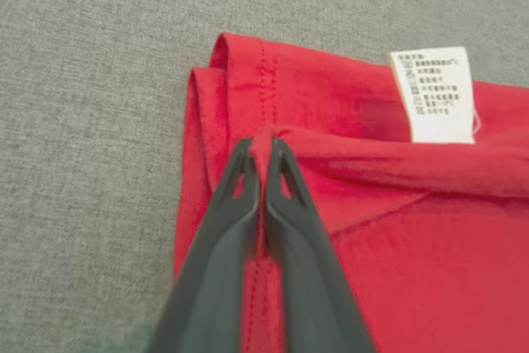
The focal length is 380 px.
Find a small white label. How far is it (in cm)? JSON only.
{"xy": [433, 78], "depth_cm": 12.5}
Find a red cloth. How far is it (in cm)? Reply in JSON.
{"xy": [519, 238], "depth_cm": 16.1}
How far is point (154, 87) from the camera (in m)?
0.141
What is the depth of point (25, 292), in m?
0.106
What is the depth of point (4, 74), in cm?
12.7
